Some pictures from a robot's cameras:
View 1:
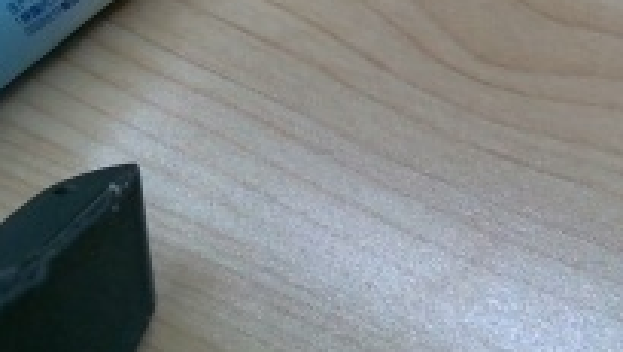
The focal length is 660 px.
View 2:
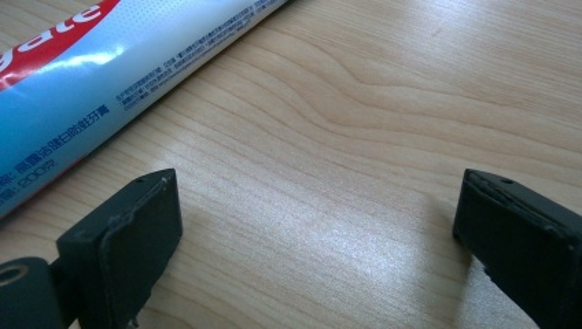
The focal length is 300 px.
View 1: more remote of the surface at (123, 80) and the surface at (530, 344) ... the surface at (123, 80)
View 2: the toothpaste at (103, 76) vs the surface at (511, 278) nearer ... the surface at (511, 278)
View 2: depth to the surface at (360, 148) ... 4 inches
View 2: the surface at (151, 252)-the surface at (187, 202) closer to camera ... the surface at (151, 252)
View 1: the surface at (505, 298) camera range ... 4 inches
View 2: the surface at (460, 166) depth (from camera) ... 4 inches
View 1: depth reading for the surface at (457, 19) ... 5 inches
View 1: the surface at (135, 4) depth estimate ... 5 inches
